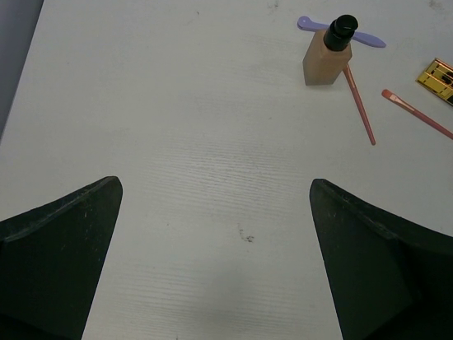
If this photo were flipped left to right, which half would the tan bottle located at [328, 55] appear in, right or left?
left
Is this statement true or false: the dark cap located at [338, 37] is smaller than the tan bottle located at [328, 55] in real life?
true
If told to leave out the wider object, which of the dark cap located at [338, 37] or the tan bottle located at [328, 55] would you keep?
the dark cap
